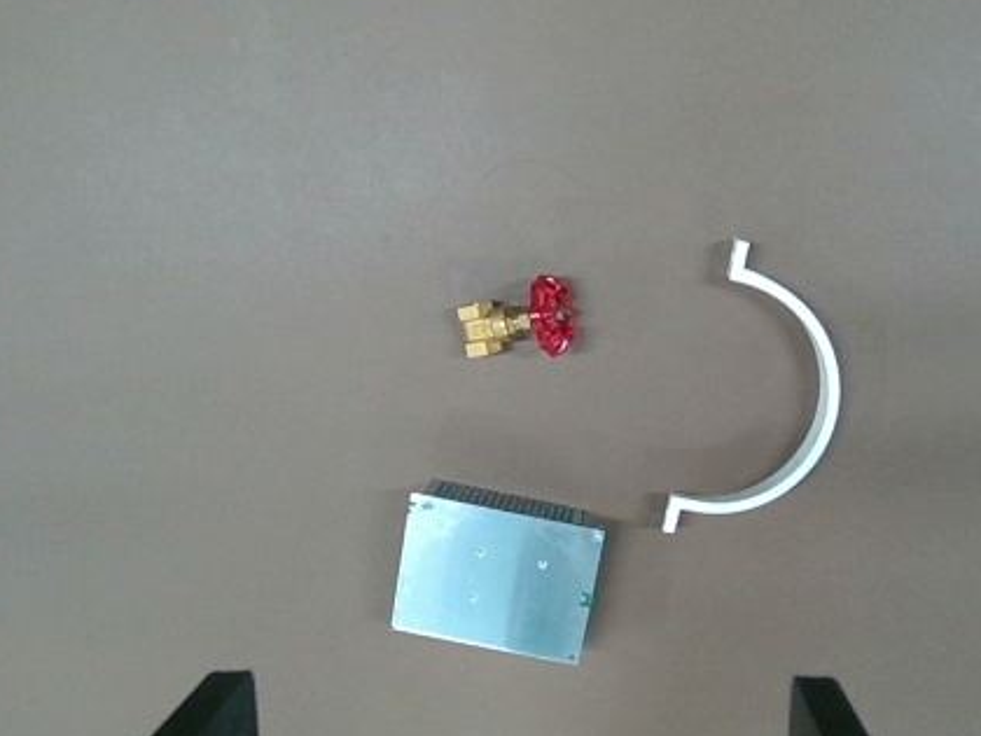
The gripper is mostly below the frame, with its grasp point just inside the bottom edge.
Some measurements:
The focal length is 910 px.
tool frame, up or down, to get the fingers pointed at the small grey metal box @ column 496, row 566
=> It's down.
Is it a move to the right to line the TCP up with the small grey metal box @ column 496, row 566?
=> no
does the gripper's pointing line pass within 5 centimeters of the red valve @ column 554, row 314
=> no
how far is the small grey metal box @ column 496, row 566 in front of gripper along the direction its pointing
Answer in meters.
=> About 0.431 meters along the axis.
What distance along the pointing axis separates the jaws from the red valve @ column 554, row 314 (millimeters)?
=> Something like 411 millimeters.
